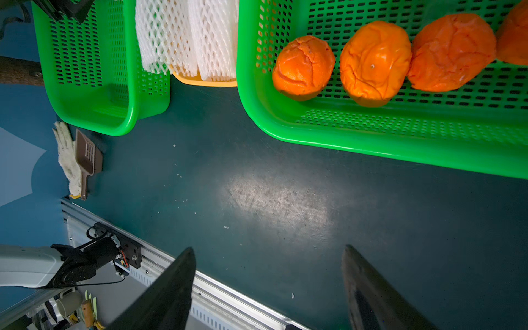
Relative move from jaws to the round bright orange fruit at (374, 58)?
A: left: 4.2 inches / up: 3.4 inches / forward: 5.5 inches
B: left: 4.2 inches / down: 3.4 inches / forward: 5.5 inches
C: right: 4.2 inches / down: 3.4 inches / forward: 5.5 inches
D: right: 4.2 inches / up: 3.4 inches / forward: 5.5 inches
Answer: D
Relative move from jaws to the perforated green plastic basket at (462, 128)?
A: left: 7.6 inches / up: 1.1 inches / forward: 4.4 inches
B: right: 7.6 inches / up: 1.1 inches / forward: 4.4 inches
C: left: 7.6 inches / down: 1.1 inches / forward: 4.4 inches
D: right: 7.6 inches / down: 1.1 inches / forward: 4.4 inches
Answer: B
